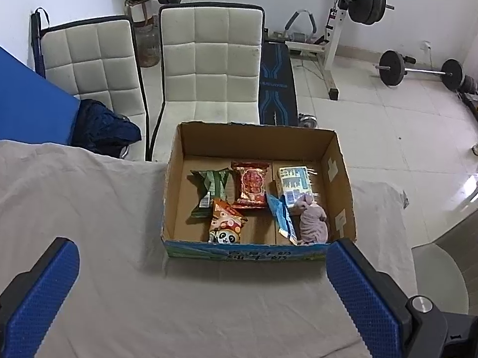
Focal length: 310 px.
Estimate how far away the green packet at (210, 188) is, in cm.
62.7
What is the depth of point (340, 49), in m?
2.201
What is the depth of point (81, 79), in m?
1.114
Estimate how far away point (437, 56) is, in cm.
204.3
